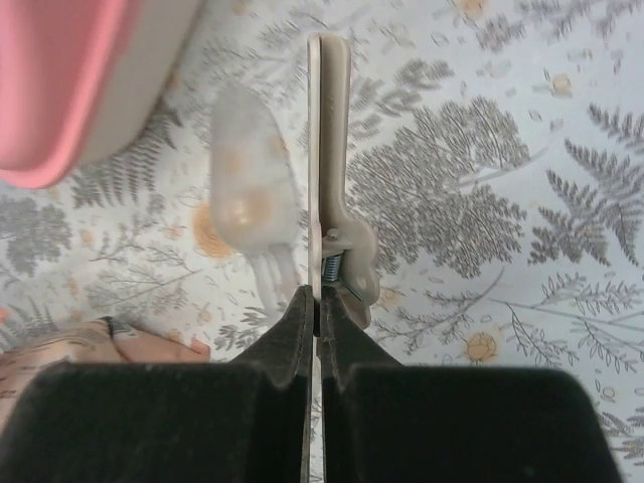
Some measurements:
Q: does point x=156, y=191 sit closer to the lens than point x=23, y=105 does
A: No
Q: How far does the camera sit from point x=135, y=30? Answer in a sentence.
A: In this image, the depth of point x=135, y=30 is roughly 224 mm.
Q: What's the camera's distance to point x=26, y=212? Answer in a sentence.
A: Seen from the camera, point x=26, y=212 lies at a depth of 407 mm.
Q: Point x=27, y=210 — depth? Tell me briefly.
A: From the lens, point x=27, y=210 is about 406 mm away.
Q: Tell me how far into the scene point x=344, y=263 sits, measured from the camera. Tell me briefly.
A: By my estimate, point x=344, y=263 is 149 mm from the camera.
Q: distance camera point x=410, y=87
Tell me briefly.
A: The camera is separated from point x=410, y=87 by 239 mm.
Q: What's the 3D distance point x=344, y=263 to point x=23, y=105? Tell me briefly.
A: As the crow flies, point x=344, y=263 to point x=23, y=105 is 214 mm.
